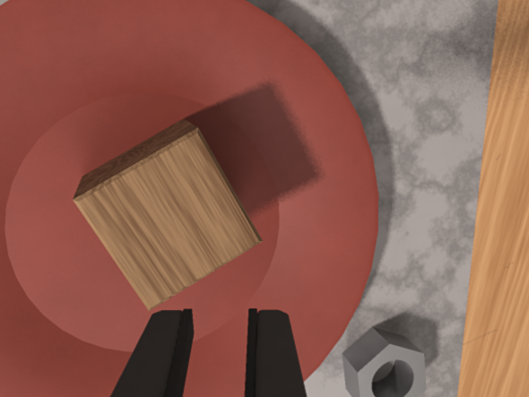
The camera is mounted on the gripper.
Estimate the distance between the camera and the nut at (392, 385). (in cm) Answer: 29.4 cm
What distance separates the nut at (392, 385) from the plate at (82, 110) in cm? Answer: 21.7 cm
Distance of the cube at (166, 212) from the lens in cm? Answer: 19.3 cm
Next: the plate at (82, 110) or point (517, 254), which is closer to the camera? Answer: the plate at (82, 110)
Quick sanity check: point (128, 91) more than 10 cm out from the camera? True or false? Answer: true
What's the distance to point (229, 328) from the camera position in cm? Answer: 26.5 cm
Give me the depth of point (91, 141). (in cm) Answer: 23.0 cm
